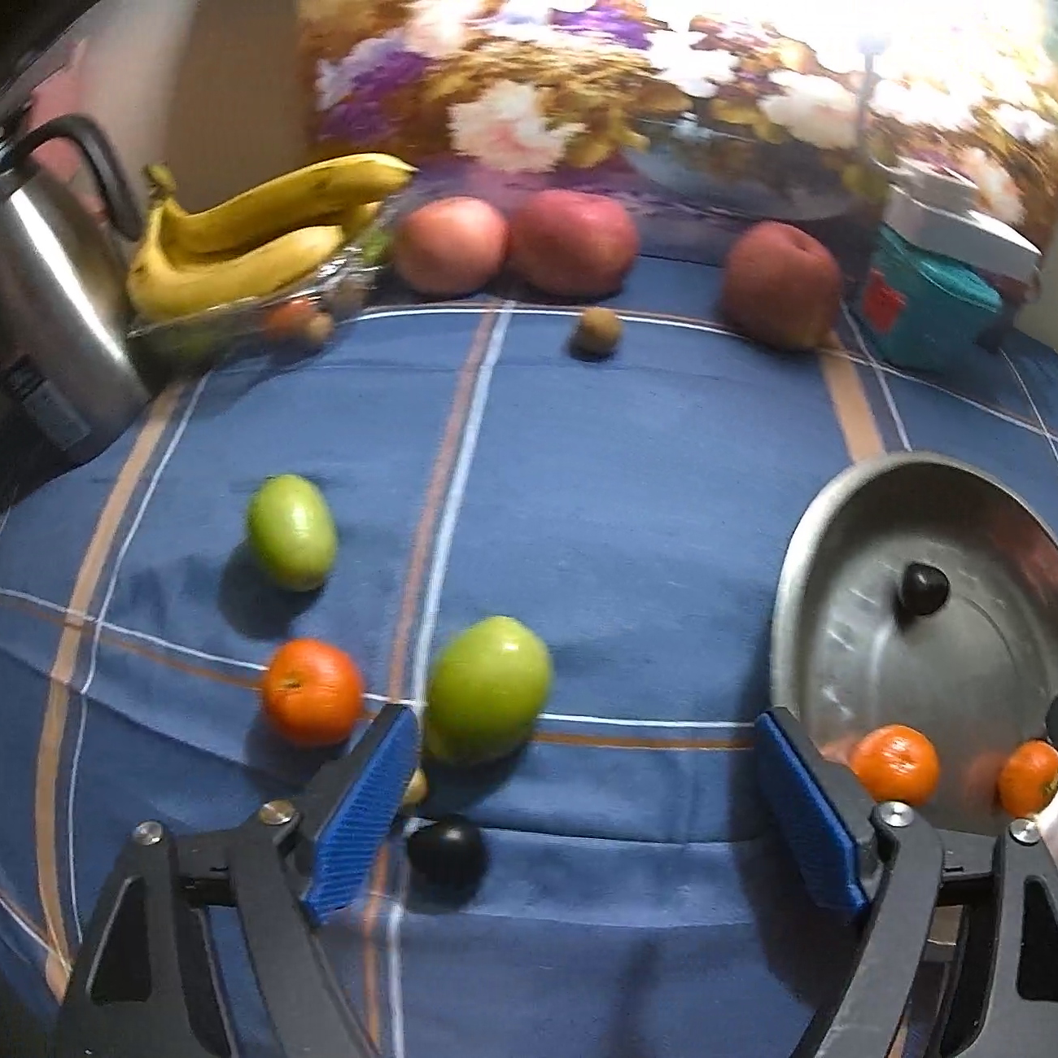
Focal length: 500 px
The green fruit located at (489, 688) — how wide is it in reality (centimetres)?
approx. 3.8 cm
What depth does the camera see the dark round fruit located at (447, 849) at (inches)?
approx. 5.4 in
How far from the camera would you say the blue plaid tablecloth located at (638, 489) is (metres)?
approx. 0.214 m
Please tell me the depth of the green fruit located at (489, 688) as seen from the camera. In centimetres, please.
approx. 14.7 cm
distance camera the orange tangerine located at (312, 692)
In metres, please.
approx. 0.145 m
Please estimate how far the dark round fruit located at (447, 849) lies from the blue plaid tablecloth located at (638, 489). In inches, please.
approx. 6.3 in
